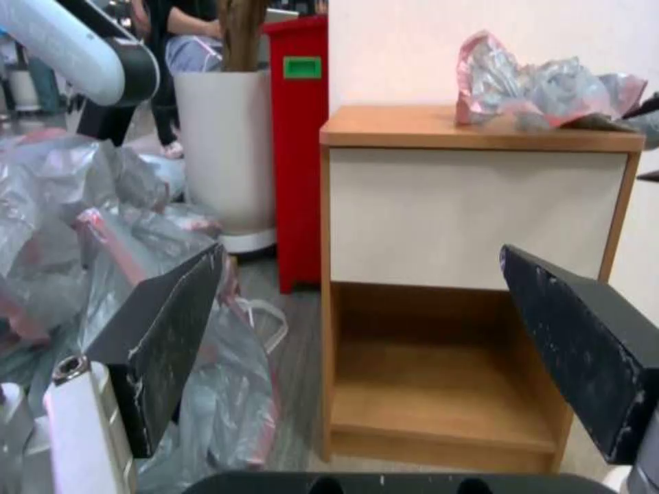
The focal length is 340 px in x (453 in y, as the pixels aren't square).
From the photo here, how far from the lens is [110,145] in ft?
2.963

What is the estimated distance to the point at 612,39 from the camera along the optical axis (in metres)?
0.650

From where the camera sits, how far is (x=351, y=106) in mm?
720

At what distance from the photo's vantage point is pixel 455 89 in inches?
27.90

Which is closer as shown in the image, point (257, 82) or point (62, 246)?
point (62, 246)

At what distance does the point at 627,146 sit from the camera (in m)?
0.385

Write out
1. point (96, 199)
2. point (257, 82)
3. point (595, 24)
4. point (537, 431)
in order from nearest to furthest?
point (537, 431)
point (595, 24)
point (96, 199)
point (257, 82)

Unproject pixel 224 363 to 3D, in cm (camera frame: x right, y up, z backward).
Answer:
(-20.9, -17.3, -65.8)

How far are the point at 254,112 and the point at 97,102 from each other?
1.613 ft

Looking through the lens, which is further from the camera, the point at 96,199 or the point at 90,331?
the point at 96,199

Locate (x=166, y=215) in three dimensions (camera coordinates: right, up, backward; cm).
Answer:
(-46.1, 6.7, -94.0)

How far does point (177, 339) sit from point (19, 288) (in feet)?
1.495

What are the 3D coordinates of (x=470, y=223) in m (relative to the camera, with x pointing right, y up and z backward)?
(0.184, 0.023, -0.441)

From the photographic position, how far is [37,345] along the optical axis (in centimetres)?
53.7

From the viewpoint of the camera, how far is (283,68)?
0.859 meters

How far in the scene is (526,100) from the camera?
367 millimetres

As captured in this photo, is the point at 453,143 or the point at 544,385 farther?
the point at 544,385

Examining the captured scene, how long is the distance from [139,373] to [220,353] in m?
0.631

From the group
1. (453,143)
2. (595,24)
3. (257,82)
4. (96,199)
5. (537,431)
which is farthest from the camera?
(257,82)

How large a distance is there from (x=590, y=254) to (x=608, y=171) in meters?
0.084

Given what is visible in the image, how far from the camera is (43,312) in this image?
0.503 meters

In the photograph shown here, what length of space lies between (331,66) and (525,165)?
45.4cm

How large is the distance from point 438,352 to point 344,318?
22.3 cm
